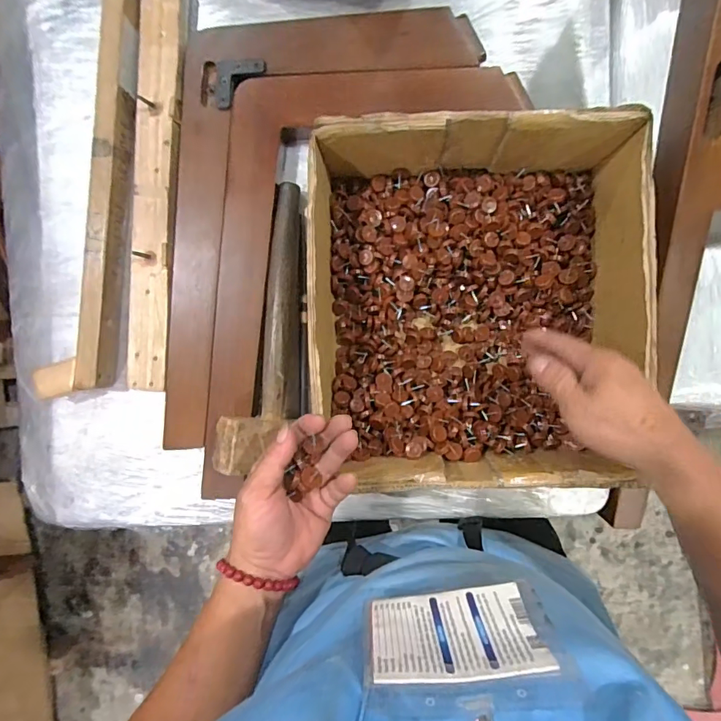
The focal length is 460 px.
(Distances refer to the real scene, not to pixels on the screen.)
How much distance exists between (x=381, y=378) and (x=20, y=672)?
1.279 metres

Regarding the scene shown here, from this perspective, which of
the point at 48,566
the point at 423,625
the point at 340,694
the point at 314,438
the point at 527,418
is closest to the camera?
the point at 340,694

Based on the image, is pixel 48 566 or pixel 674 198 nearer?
pixel 674 198

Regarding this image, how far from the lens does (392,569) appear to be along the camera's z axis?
1.068ft

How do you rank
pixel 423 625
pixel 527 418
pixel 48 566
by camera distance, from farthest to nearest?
pixel 48 566 → pixel 527 418 → pixel 423 625

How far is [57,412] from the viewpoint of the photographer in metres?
0.537

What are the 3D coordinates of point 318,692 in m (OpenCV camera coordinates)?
(-0.019, 0.148, 0.205)

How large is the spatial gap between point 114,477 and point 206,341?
0.200m

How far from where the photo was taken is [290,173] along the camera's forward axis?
51.6 cm

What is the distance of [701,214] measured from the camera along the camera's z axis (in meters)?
0.390

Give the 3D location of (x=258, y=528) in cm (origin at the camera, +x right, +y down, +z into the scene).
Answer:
(-7.7, 12.7, 34.6)

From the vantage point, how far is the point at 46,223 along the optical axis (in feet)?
1.731

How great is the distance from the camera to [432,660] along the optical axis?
22.9 cm

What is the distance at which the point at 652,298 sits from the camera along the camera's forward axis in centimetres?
38.0

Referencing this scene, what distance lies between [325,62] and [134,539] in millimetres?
1233

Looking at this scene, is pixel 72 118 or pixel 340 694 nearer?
pixel 340 694

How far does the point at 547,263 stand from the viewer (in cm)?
46.4

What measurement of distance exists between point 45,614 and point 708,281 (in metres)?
1.618

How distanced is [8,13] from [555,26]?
0.618m

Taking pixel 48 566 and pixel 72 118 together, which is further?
pixel 48 566

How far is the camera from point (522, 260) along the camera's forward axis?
460mm

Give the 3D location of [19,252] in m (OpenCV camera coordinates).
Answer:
(-0.429, -0.136, 0.577)

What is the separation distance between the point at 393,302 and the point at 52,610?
1.357 metres
